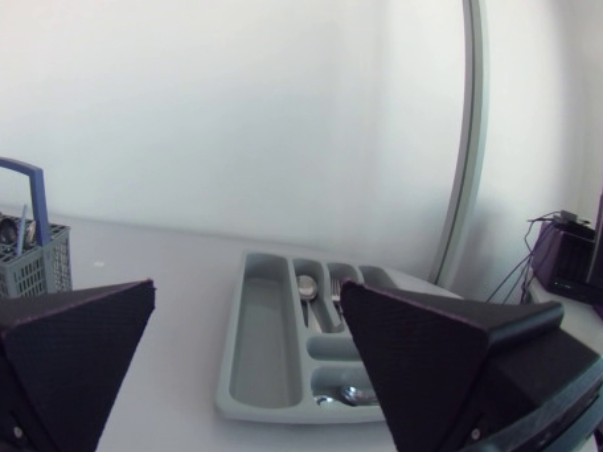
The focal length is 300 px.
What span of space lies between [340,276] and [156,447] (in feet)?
1.45

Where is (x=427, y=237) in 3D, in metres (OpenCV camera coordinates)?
(0.429, 0.041, 0.955)

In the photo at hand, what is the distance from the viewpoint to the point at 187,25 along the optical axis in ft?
2.06

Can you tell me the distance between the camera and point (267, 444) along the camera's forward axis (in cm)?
22.3

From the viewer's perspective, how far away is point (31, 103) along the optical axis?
1.844 feet

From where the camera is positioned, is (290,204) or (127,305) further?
(290,204)

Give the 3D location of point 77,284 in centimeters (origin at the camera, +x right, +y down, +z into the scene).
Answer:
(-35.6, 10.2, 38.1)

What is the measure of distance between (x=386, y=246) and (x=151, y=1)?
101.1cm

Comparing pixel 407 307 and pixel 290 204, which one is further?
pixel 290 204

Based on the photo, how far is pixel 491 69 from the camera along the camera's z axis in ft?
2.77

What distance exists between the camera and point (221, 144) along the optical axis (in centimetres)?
73.9

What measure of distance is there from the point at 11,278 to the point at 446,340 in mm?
343

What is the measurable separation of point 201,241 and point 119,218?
0.847 ft

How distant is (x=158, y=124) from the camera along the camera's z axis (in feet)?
2.25

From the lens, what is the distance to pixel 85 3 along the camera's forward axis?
52.0 centimetres

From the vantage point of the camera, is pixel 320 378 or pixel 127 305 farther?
pixel 320 378

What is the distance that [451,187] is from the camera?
0.93 meters

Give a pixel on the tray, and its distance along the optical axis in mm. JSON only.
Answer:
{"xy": [263, 339], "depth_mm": 393}
